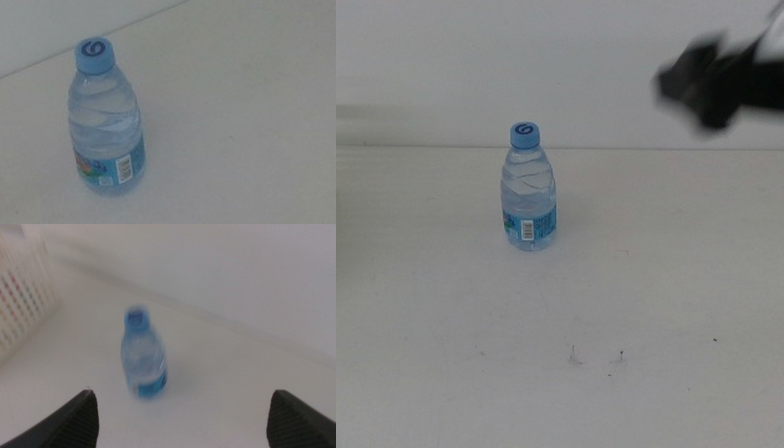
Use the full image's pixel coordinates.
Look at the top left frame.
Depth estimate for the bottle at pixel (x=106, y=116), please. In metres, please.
0.558 m from the camera.
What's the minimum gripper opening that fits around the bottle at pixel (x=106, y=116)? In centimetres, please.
5.8 cm, roughly.
